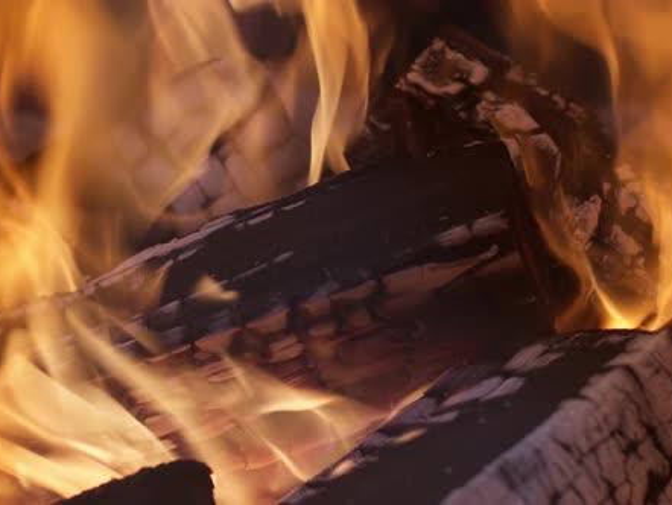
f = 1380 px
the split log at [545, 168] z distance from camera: 25.5 in.
